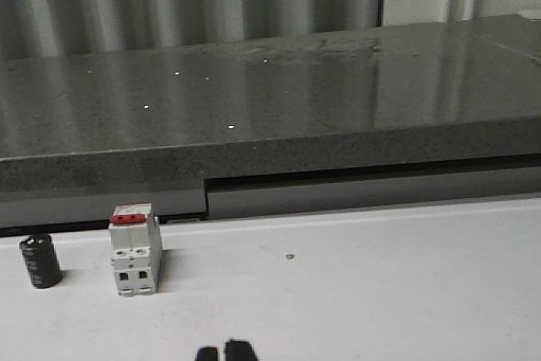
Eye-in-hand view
the white breaker at (134, 227) to the black cylinder at (38, 253) straight line ... 10.0 cm
the black cylinder maximum length ... 5.2 cm
